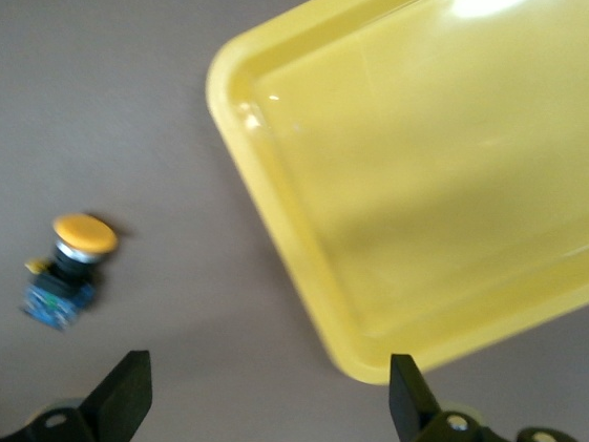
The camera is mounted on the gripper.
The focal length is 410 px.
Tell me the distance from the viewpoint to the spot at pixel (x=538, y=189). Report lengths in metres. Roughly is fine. Roughly 0.30 metres
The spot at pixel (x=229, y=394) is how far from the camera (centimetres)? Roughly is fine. Roughly 34 centimetres
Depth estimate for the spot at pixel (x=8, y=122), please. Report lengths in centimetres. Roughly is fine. Roughly 29 centimetres
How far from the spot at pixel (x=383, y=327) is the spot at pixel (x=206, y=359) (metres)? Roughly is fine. Roughly 0.15 metres
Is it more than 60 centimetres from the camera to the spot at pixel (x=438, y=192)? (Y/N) N
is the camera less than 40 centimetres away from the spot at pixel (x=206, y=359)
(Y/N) Y
